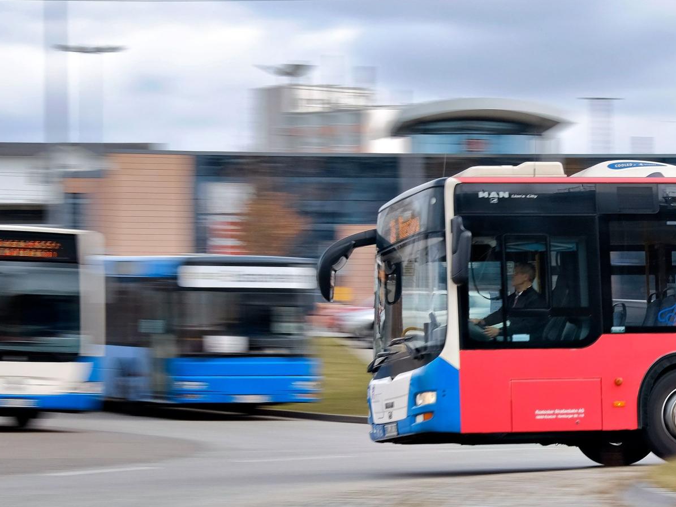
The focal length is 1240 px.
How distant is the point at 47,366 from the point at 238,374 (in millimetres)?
3964

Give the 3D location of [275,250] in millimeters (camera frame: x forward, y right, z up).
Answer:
(55136, -2759, 138)

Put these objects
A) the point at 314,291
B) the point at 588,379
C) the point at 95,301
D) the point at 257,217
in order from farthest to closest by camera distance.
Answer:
the point at 257,217, the point at 314,291, the point at 95,301, the point at 588,379

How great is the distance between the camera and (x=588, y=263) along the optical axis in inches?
472

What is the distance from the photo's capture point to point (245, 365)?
20921mm

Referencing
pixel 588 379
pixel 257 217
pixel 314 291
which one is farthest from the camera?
pixel 257 217

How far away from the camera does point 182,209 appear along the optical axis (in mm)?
58860

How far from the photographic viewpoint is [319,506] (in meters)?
9.23

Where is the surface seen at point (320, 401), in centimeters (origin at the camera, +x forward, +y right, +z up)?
(2403, -34, -286)

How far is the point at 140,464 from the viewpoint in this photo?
14.1 meters

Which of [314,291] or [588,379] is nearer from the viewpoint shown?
[588,379]

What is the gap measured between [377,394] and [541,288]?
2.08 meters

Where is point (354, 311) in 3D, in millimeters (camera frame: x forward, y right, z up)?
(45134, 619, -2110)

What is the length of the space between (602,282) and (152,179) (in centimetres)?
4828

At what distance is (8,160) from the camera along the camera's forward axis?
66.2 metres

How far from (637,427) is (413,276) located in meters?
2.62

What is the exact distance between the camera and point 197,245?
2309 inches

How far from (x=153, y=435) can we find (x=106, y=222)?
40.9 meters

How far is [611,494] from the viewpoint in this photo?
899 cm

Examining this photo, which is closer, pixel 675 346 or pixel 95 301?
pixel 675 346

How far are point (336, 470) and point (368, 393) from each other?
0.92 metres

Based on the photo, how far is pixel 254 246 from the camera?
55164mm

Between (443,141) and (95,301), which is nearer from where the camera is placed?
(95,301)
